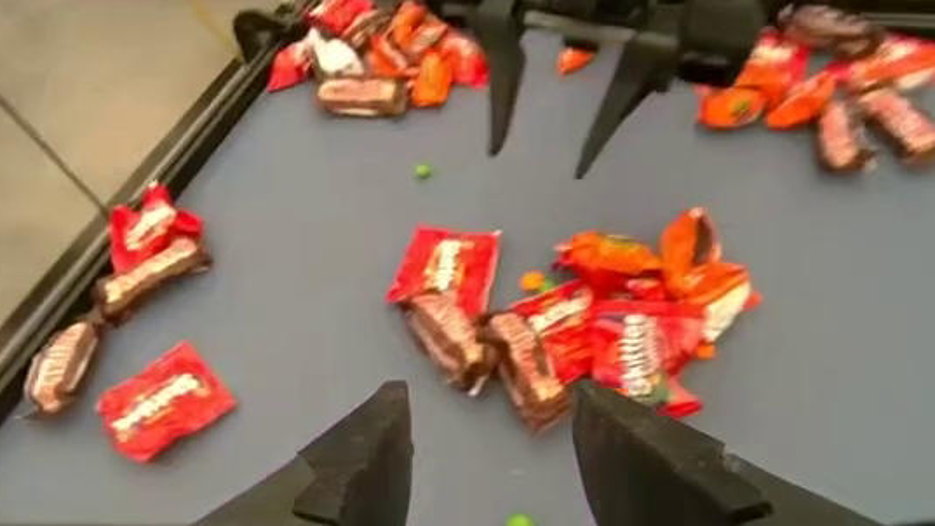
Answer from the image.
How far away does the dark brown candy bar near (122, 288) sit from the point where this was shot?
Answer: ~442 millimeters
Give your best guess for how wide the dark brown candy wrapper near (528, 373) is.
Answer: ~33 millimeters
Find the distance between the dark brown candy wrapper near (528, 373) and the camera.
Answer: ~356 millimeters
